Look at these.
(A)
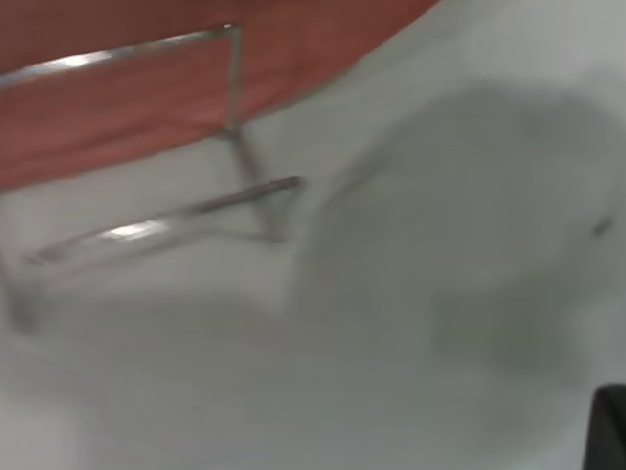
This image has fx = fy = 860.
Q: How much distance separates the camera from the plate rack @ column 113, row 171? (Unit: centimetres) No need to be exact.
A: 24
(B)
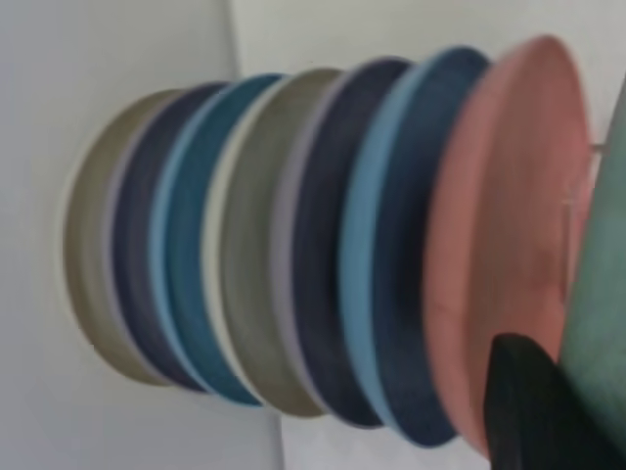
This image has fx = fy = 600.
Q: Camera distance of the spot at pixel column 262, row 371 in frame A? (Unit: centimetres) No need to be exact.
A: 24
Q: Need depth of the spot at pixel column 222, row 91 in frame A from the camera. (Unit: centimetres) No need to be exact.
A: 23
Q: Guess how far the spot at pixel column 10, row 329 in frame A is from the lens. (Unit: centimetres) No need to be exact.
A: 23
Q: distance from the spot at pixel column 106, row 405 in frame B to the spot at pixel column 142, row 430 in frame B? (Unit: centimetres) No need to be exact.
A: 5
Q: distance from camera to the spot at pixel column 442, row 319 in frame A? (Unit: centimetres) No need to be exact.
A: 25
